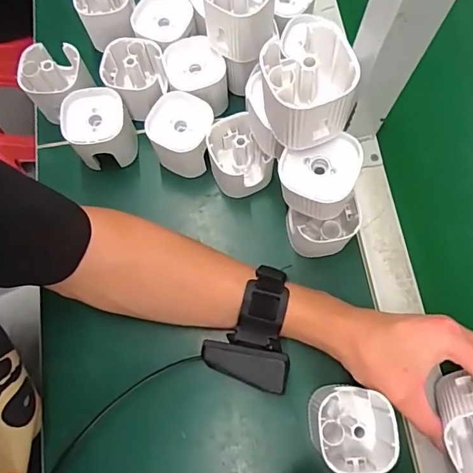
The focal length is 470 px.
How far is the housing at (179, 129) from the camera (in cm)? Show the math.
Opposite edges: (179, 90), (179, 176)
Actual size ≈ 8.0 cm
Size in the image = 176 - 90 = 86 px
Depth = focal length · actual size / size in the image = 470 · 8.0 / 86 = 43.7 cm
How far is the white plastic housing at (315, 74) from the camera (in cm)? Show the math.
Opposite edges: (307, 15), (307, 148)
Actual size ≈ 8.7 cm
Size in the image = 148 - 15 = 133 px
Depth = focal length · actual size / size in the image = 470 · 8.7 / 133 = 30.7 cm
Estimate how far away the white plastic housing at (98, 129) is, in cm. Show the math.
Opposite edges: (97, 87), (97, 170)
Actual size ≈ 7.9 cm
Size in the image = 170 - 87 = 83 px
Depth = focal length · actual size / size in the image = 470 · 7.9 / 83 = 44.7 cm
